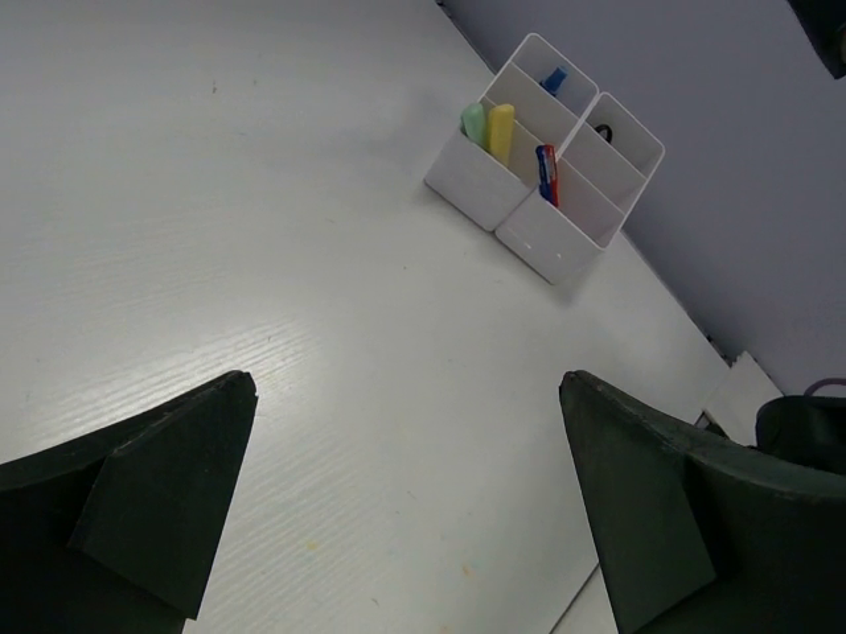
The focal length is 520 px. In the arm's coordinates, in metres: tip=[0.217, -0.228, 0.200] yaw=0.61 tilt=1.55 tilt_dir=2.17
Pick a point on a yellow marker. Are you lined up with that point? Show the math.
Yellow marker: at (500, 118)
Spot straight below the gripper: (247, 542)
Gap right in the image ≈ 0.127 m
Gap up in the image ≈ 0.358 m
Image right, in the arm's axes = (cos(yaw), sin(yaw)) = (cos(0.61), sin(0.61)) = (0.820, 0.573)
Image up, in the arm's axes = (-sin(yaw), cos(yaw)) = (-0.573, 0.820)
Move = gap right × image right + gap up × image up = 0.127 × (0.820, 0.573) + 0.358 × (-0.573, 0.820) = (-0.101, 0.366) m
Goal = tip + move = (0.217, -0.228) + (-0.101, 0.366) = (0.116, 0.138) m
Length of the move = √((-0.101)² + 0.366²) = 0.380 m
Lined up (within 0.02 m)? 0.380 ≥ 0.02, so no
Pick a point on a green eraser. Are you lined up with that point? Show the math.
Green eraser: at (473, 112)
Spot straight below the gripper: (247, 542)
Gap right in the image ≈ 0.106 m
Gap up in the image ≈ 0.363 m
Image right, in the arm's axes = (cos(yaw), sin(yaw)) = (cos(0.61), sin(0.61)) = (0.820, 0.573)
Image up, in the arm's axes = (-sin(yaw), cos(yaw)) = (-0.573, 0.820)
Move = gap right × image right + gap up × image up = 0.106 × (0.820, 0.573) + 0.363 × (-0.573, 0.820) = (-0.121, 0.358) m
Goal = tip + move = (0.217, -0.228) + (-0.121, 0.358) = (0.096, 0.130) m
Length of the move = √((-0.121)² + 0.358²) = 0.378 m
Lined up (within 0.02 m)? 0.378 ≥ 0.02, so no
